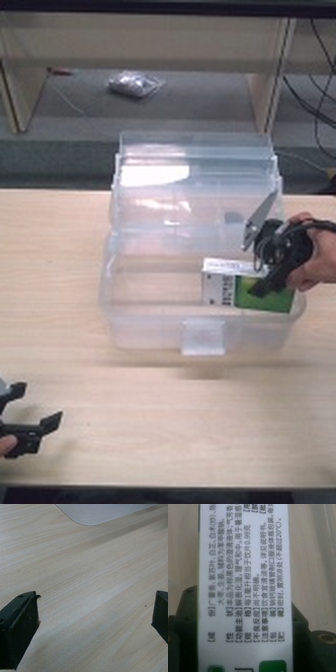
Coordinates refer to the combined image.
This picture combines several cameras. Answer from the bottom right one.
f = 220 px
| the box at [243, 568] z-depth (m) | 0.071 |
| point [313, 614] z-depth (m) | 0.231 |
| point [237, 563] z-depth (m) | 0.070 |
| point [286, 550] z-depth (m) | 0.076 |
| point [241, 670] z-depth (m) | 0.068 |
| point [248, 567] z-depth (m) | 0.071 |
